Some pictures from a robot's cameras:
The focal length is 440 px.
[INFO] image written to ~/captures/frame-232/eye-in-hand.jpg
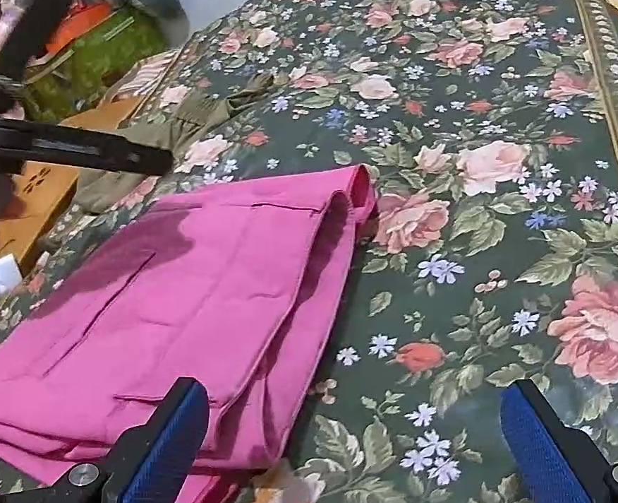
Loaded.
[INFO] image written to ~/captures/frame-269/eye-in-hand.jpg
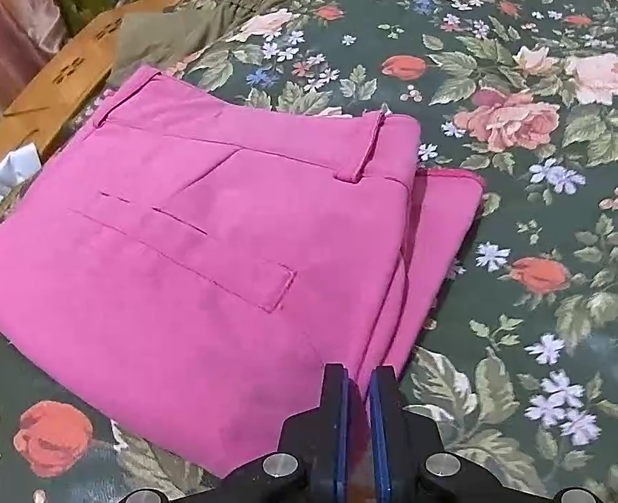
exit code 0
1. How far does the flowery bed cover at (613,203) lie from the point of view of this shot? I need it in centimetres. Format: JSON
{"answer_cm": 16.1}
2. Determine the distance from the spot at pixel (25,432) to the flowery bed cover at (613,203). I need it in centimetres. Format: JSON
{"answer_cm": 24.2}
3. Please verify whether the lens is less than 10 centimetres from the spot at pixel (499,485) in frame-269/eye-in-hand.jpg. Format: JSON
{"answer": true}
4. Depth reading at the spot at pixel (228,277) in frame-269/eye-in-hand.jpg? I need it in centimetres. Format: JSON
{"answer_cm": 13.8}
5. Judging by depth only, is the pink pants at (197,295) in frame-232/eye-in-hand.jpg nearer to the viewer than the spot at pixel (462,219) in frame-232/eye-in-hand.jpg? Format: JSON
{"answer": true}
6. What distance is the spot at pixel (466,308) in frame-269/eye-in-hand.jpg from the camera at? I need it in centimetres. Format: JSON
{"answer_cm": 15.2}
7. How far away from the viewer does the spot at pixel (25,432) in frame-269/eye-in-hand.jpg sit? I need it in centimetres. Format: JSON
{"answer_cm": 10.2}
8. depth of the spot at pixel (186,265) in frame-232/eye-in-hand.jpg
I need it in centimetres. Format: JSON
{"answer_cm": 24.9}
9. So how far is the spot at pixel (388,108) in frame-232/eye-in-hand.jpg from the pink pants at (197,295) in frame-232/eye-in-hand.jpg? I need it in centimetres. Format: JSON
{"answer_cm": 25.8}
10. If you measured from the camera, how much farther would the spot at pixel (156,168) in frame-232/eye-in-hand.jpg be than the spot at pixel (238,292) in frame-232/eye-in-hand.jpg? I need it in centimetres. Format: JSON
{"answer_cm": 4.7}
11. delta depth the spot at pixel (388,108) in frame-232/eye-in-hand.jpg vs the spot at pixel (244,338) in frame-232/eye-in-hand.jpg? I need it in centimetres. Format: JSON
{"answer_cm": 18.9}
